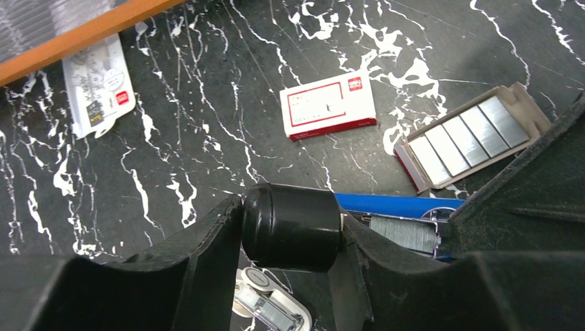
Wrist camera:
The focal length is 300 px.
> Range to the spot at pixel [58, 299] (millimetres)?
approx. 33 millimetres
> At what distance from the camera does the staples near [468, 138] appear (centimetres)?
approx. 19.9 centimetres
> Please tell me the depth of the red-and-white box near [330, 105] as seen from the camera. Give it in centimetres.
approx. 22.3 centimetres
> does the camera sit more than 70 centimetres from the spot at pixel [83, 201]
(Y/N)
N
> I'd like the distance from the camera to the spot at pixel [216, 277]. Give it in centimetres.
approx. 9.1 centimetres
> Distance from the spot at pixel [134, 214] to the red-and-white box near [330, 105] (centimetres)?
approx. 21.3 centimetres
